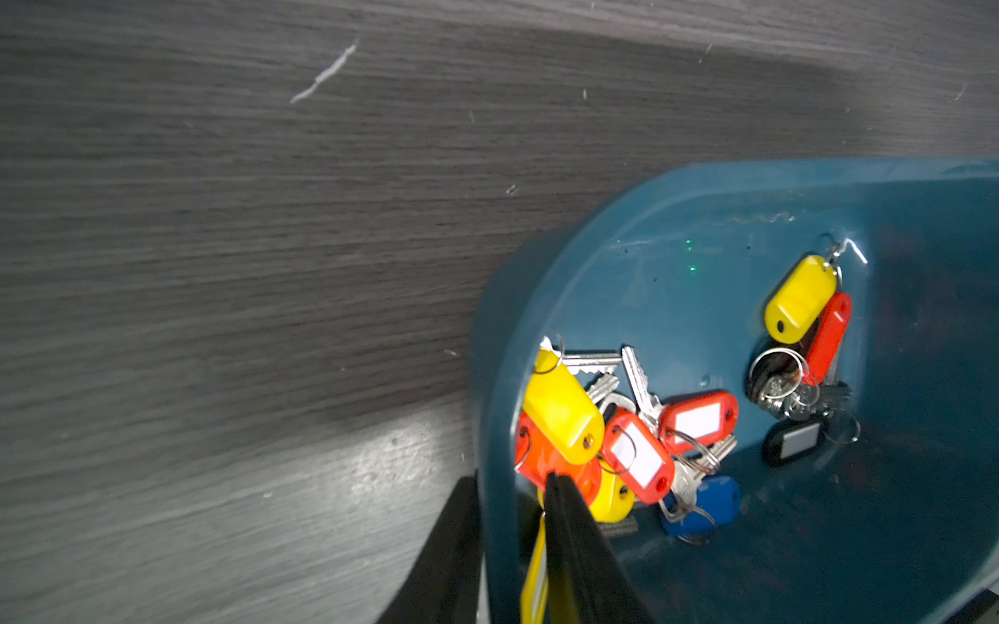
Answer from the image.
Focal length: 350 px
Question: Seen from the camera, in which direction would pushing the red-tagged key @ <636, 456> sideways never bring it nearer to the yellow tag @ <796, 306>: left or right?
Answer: Left.

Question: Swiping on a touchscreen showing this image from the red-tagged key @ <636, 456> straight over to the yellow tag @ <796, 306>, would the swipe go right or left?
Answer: Right.

